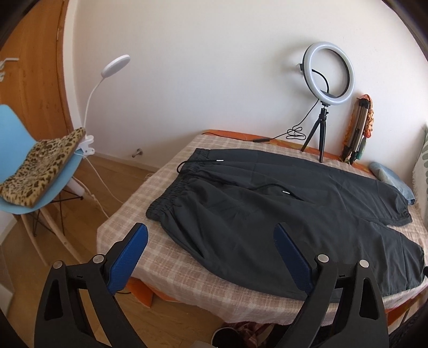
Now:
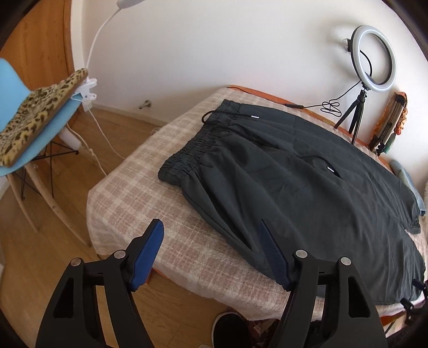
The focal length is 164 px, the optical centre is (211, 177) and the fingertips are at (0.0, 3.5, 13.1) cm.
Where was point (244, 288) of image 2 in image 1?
[205, 286]
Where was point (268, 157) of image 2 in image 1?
[223, 193]
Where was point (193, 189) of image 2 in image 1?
[167, 223]
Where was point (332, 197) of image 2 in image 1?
[281, 215]
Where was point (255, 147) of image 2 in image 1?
[213, 187]
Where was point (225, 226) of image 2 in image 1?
[189, 246]
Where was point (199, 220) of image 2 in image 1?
[174, 243]
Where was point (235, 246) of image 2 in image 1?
[196, 258]
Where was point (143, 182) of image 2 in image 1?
[136, 220]
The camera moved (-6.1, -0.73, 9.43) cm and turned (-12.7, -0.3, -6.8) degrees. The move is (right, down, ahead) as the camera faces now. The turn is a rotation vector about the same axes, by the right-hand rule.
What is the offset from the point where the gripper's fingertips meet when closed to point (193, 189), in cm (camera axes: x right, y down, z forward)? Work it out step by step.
Match in image 1: (167, 223)
Lens distortion: too large to triangulate
Estimated depth ≈ 20.1 cm
Right of the camera = (x − centre x) × depth ÷ focal length = (193 − 211) × 20.1 ÷ 164 = -2.2 cm
Down from the camera = (y − centre y) × depth ÷ focal length = (189 − 177) × 20.1 ÷ 164 = 1.5 cm
Offset = (right, down, depth) − fingertips = (-2.2, 1.5, 20.1) − (0.0, 3.5, 13.1) = (-2.2, -2.0, 7.0) cm
Between the fingers? no
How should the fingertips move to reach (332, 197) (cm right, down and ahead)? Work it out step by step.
Match in image 1: (281, 215)
Lens distortion: too large to triangulate
Estimated depth ≈ 20.8 cm
Right of the camera ≈ 19.3 cm
Down from the camera ≈ 3.1 cm
Offset = (right, down, depth) − fingertips = (19.3, 3.1, 20.8) − (0.0, 3.5, 13.1) = (19.3, -0.4, 7.7) cm
Between the fingers? no
